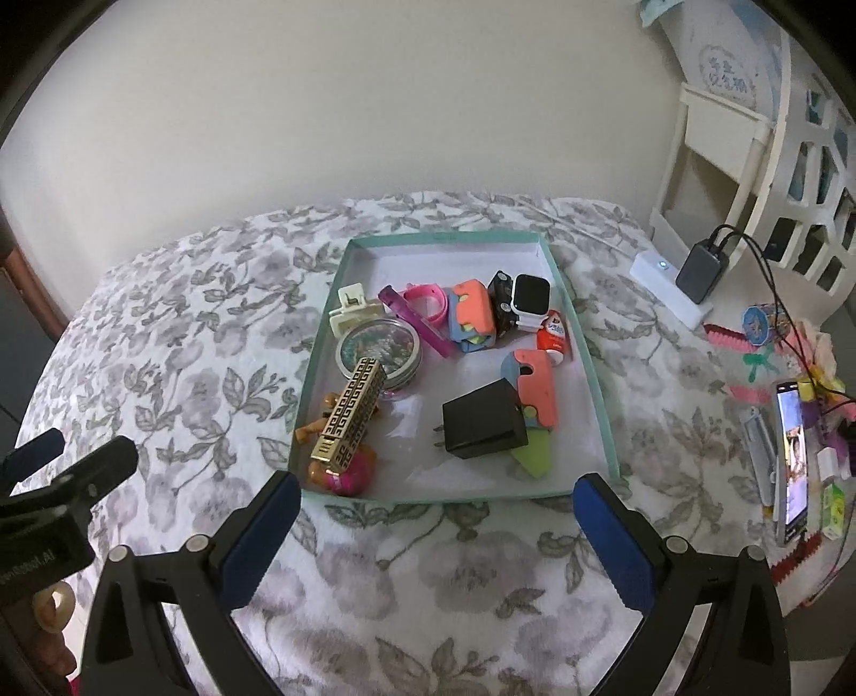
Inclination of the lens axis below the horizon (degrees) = 51
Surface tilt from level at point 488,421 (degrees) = 33
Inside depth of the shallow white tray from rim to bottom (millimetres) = 22
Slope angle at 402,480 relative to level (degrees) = 1
